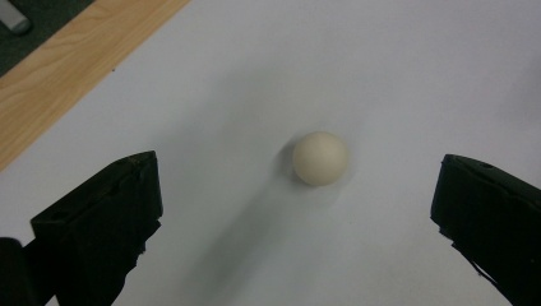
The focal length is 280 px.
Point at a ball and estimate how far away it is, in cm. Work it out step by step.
Location: (322, 157)
Endpoints: (293, 162), (349, 155)
Size in the image = sqrt((349 - 293)^2 + (162 - 155)^2) = 56 px
Real size ≈ 3.9 cm
Depth = focal length * real size / size in the image = 280 * 3.9 / 56 = 19.5 cm
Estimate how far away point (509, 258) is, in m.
0.06
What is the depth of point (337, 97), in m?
0.24
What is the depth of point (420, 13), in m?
0.26
